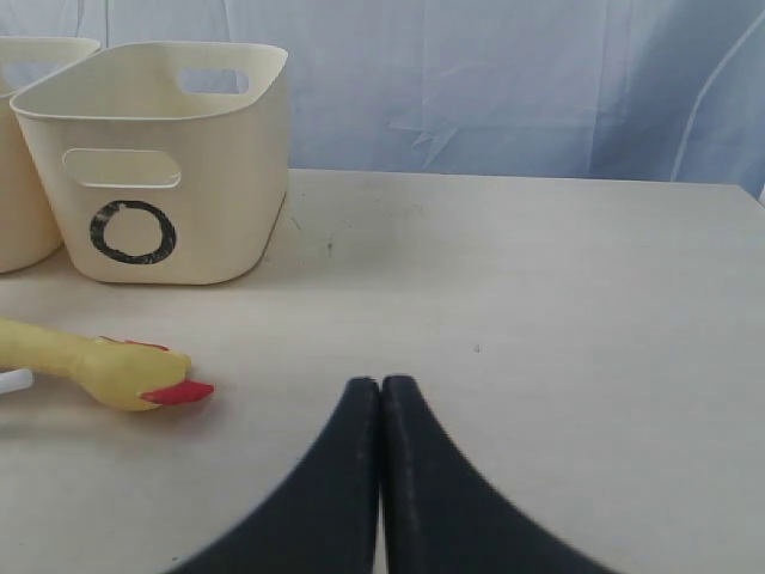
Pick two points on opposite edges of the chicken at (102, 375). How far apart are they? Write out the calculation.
True size ≈ 3.9 cm
Edge pixels: (98, 401), (109, 338)
Size in the image = √((109 - 98)² + (401 - 338)²) = 64 px
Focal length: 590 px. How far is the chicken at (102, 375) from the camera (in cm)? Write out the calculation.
Distance from the camera = focal length × true size / size in the image = 590 × 3.9 / 64 = 36.0 cm
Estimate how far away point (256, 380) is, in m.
0.394
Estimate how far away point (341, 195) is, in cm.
63.5
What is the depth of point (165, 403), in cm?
35.1
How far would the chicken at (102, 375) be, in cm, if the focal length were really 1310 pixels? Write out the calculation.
Distance from the camera = focal length × true size / size in the image = 1310 × 3.9 / 64 = 79.8 cm
